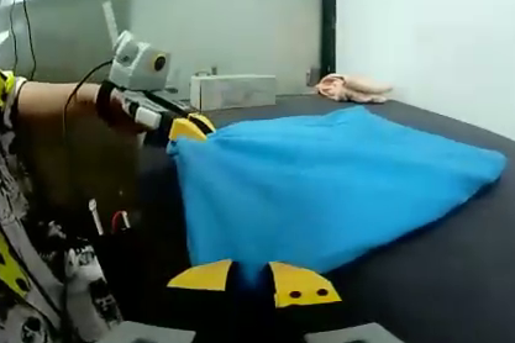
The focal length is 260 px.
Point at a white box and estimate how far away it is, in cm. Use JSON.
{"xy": [213, 93], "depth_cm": 52.3}
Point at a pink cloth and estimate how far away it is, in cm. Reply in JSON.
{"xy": [345, 88], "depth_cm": 64.4}
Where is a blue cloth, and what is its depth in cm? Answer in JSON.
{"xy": [300, 191], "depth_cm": 17.1}
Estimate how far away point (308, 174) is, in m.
0.189
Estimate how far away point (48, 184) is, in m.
0.799
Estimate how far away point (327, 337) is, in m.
0.052
